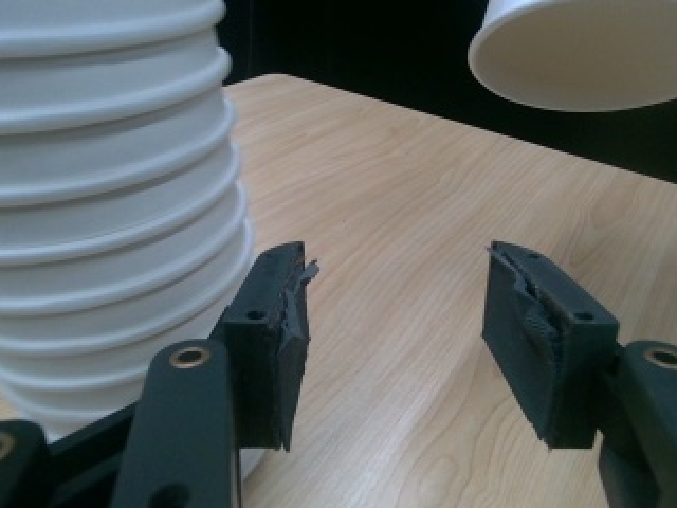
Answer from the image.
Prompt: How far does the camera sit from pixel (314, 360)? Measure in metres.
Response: About 0.237 metres.

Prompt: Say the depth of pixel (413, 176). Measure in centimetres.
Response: About 39.9 centimetres.

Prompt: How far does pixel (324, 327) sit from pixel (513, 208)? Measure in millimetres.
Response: About 194 millimetres.

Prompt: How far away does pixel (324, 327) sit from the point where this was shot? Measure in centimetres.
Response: About 25.5 centimetres.

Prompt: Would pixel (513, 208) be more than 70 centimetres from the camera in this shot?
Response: Nope.

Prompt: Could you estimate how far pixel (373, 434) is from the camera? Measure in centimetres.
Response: About 20.4 centimetres.

